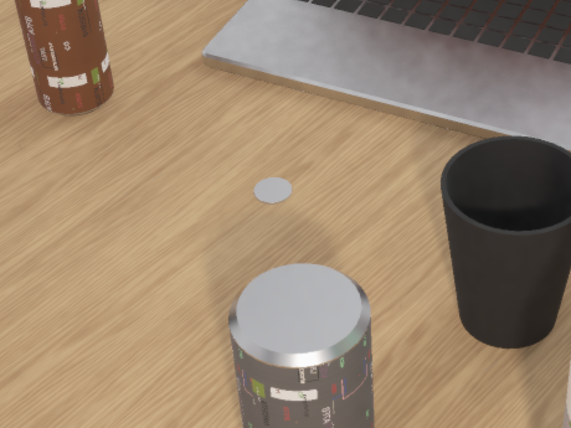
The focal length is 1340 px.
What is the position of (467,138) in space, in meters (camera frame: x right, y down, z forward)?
(0.122, -0.051, 0.897)

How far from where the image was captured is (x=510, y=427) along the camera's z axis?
715 millimetres

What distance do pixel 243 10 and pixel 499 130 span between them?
0.762ft

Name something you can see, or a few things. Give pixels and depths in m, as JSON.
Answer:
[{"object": "laptop", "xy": [488, 21], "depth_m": 0.976}, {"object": "can", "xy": [305, 386], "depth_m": 0.610}]

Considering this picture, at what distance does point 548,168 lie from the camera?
73.9cm

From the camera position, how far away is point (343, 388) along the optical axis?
2.032ft

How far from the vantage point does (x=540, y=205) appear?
0.76 meters

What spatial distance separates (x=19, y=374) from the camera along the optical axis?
76.8cm

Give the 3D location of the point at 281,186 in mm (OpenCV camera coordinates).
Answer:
(-3, -18, 870)

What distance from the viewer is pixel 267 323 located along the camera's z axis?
616 mm

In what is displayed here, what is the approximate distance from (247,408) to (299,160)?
0.28 meters

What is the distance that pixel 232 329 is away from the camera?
619mm

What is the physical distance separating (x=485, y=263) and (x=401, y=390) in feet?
0.29

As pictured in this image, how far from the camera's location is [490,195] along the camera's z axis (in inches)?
29.83
